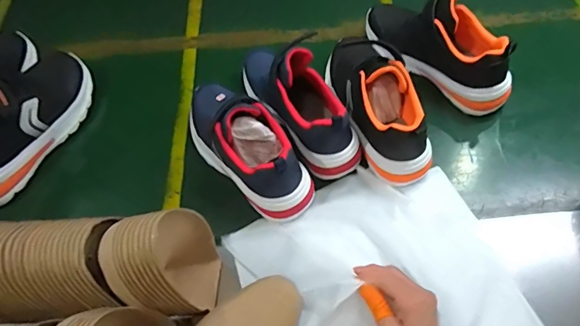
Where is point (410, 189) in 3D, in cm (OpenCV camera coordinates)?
(16.5, 3.6, 54.2)

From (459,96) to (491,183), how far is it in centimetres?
14.3

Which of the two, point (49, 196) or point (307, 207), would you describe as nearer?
point (307, 207)

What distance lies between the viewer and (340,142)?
535 mm

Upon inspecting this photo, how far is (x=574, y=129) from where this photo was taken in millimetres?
565

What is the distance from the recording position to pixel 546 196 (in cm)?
51.2

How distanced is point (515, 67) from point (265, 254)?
495 mm

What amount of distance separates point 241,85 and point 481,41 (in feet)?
1.203

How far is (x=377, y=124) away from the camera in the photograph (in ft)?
1.698

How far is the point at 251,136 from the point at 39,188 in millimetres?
333

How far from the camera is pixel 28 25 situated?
0.848 meters

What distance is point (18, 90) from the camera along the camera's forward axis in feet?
2.114

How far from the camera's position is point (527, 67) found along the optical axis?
0.639 meters

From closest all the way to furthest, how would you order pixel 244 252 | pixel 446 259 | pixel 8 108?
pixel 446 259 < pixel 244 252 < pixel 8 108

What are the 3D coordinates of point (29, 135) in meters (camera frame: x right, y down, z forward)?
(-0.341, -0.033, 0.632)

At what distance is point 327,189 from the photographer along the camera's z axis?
1.871ft

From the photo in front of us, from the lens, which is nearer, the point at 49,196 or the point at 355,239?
the point at 355,239

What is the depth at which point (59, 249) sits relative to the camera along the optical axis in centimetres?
38.4

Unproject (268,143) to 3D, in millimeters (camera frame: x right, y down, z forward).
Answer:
(-24, -24, 553)

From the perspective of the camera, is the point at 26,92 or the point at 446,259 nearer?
the point at 446,259

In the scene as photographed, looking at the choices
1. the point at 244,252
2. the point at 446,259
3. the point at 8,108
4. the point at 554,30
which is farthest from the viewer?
the point at 554,30

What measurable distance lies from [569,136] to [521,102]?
88mm

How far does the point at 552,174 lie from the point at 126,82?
66.6 cm
